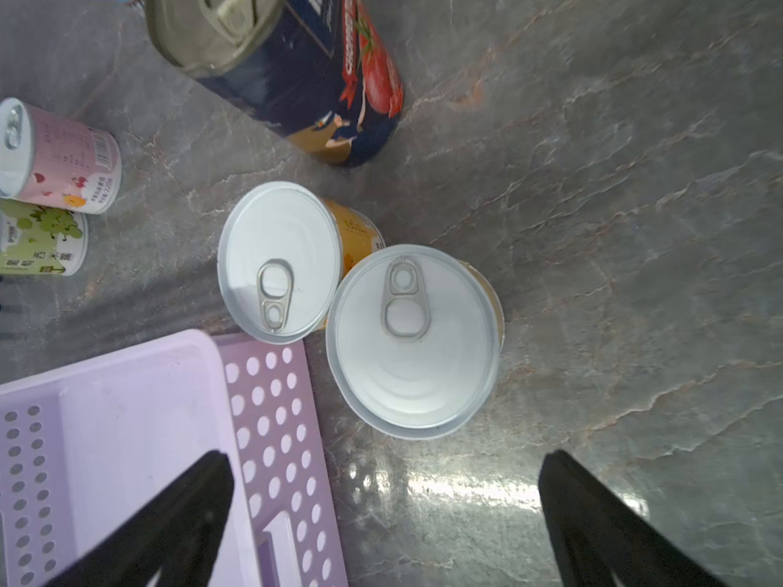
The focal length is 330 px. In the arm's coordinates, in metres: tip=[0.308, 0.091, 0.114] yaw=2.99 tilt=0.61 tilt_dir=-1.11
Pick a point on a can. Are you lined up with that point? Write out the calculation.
Can: pixel (53, 160)
Going straight down, the gripper lands at: (425, 417)
Gap right in the image ≈ -0.305 m
Gap up in the image ≈ 0.148 m
Image right, in the arm's axes = (cos(yaw), sin(yaw)) = (cos(2.99), sin(2.99)) = (-0.989, 0.151)
Image up, in the arm's axes = (-sin(yaw), cos(yaw)) = (-0.151, -0.989)
Move = gap right × image right + gap up × image up = -0.305 × (-0.989, 0.151) + 0.148 × (-0.151, -0.989) = (0.279, -0.192) m
Target = tip + move = (0.308, 0.091) + (0.279, -0.192) = (0.587, -0.101) m
Distance to move = √(0.279² + (-0.192)²) = 0.339 m
Lined up (within 0.02 m)? 0.339 ≥ 0.02, so no
